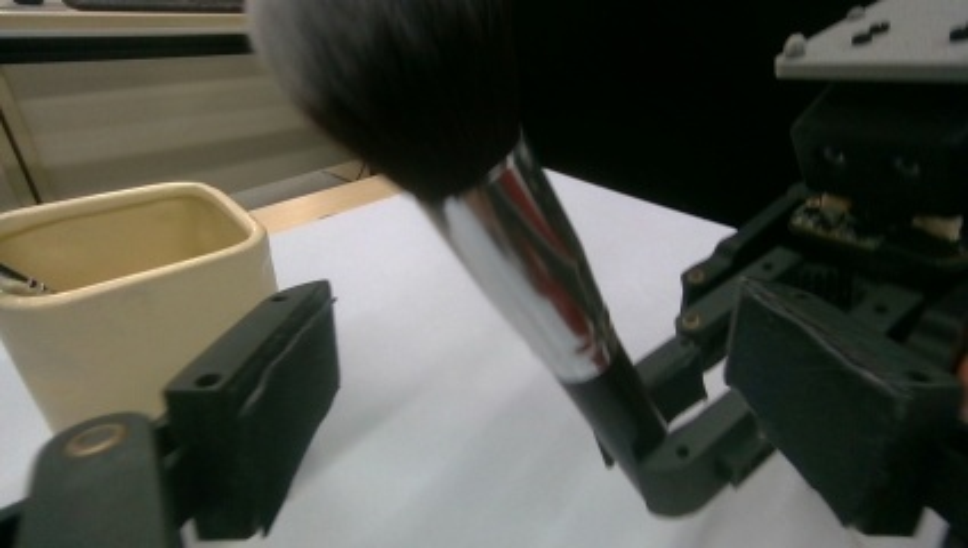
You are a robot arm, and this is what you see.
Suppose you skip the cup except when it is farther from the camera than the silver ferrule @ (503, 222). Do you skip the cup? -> no
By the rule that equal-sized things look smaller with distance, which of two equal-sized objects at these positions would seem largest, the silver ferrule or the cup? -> the silver ferrule
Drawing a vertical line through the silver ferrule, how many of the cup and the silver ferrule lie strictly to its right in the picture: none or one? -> none
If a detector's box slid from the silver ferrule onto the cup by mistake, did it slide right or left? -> left
